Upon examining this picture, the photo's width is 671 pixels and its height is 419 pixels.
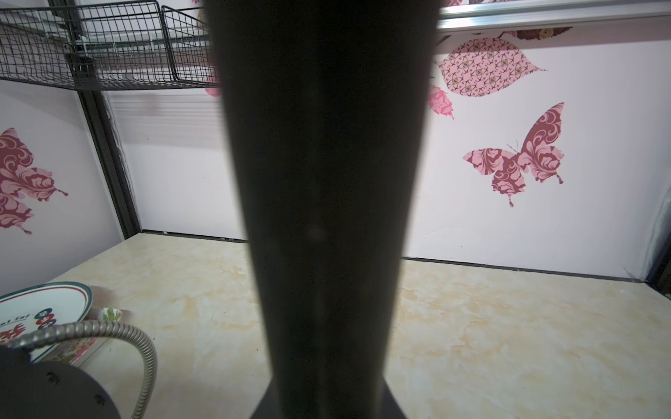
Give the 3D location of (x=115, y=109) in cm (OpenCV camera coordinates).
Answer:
(-52.8, -21.3, 58.3)

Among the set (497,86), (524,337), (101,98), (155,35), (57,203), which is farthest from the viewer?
(101,98)

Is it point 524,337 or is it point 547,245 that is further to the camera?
point 547,245

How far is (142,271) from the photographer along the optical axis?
0.486m

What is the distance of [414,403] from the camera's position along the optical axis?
0.861 feet

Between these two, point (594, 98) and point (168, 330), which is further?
point (594, 98)

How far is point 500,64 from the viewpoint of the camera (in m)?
0.421

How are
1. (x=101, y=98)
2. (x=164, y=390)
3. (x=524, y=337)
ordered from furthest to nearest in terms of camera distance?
1. (x=101, y=98)
2. (x=524, y=337)
3. (x=164, y=390)

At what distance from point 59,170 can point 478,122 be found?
2.907 ft

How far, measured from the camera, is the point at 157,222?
0.664 metres

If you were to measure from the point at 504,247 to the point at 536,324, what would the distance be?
19.0 centimetres

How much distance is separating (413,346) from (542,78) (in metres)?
0.483

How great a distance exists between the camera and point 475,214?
510mm

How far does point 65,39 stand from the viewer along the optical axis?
0.475m

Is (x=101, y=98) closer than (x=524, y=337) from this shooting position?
No

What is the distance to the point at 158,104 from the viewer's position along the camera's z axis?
55.8 centimetres

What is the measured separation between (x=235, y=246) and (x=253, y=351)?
290 mm

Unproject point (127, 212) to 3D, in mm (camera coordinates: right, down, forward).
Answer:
(-549, 28, 644)

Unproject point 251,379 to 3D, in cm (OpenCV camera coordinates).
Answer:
(-9.3, 20.5, 29.0)

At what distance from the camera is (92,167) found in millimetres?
572

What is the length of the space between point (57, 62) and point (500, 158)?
907 mm

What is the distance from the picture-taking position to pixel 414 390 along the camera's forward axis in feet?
0.900

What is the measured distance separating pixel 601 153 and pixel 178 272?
33.55 inches
